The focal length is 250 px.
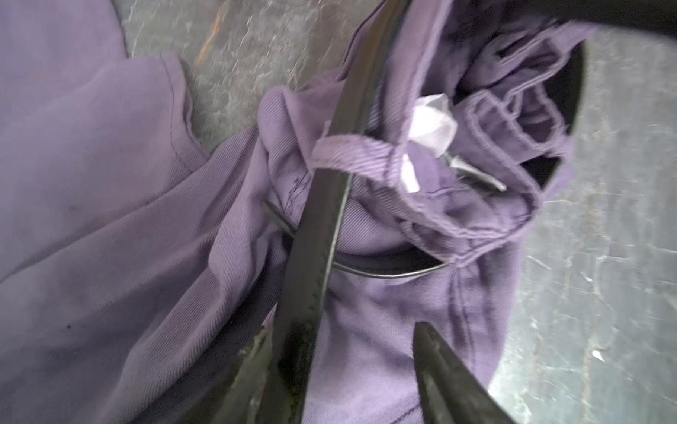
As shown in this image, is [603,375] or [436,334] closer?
[436,334]

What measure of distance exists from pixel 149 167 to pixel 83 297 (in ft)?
0.284

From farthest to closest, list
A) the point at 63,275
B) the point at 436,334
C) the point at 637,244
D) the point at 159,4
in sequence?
the point at 159,4
the point at 637,244
the point at 63,275
the point at 436,334

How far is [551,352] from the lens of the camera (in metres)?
0.175

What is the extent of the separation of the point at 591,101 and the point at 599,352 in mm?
193

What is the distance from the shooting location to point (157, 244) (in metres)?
0.173

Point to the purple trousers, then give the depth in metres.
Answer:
(143,240), 0.172 metres

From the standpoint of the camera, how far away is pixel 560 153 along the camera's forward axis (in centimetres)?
13.0

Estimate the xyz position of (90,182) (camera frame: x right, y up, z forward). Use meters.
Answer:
(-0.172, 0.020, 0.178)

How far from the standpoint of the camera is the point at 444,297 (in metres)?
0.149

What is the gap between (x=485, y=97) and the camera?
0.122 metres

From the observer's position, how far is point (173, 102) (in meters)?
0.204

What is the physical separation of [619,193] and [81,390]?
40.0cm

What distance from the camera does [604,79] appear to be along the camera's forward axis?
217 mm

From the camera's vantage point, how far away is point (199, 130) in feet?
0.693

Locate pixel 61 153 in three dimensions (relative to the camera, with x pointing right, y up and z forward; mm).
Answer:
(-194, 39, 178)

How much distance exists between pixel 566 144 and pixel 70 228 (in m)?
0.307

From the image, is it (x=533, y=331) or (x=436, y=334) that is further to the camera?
(x=533, y=331)
